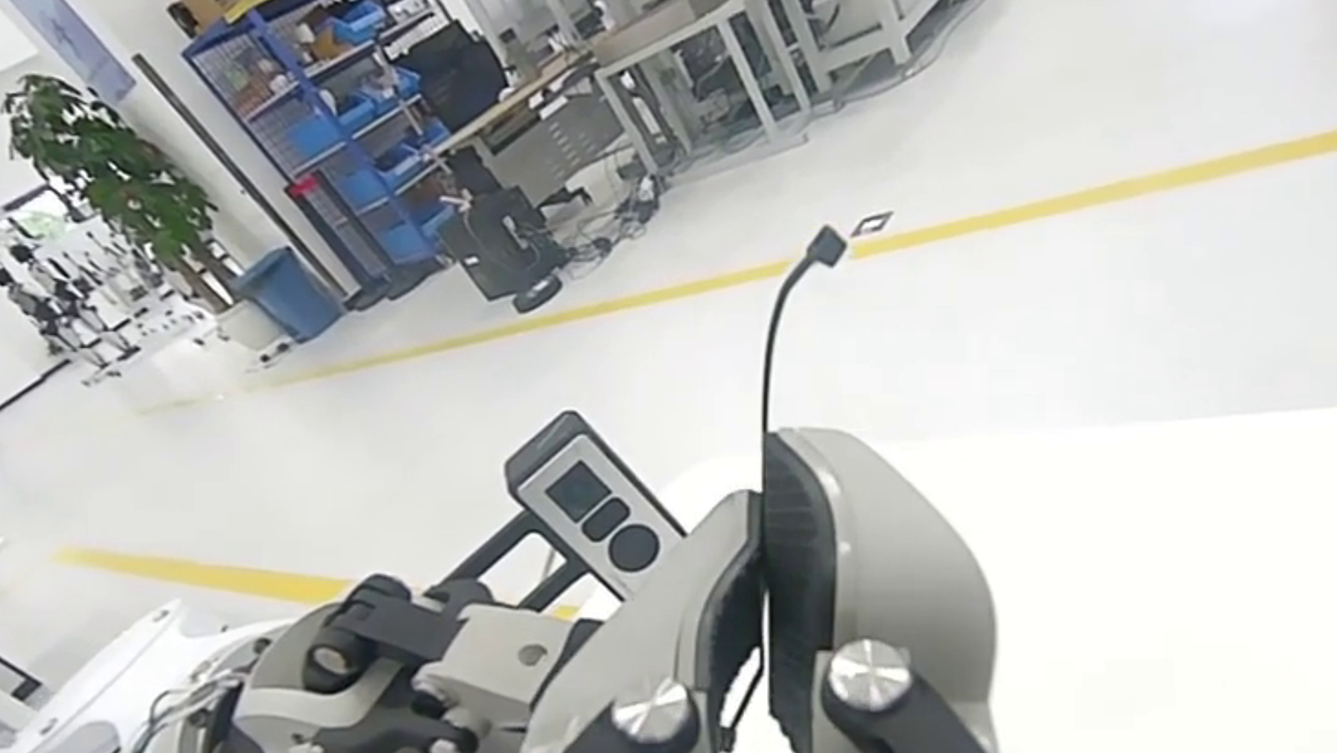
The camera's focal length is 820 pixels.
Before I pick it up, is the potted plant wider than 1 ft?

yes

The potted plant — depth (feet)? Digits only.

14.7

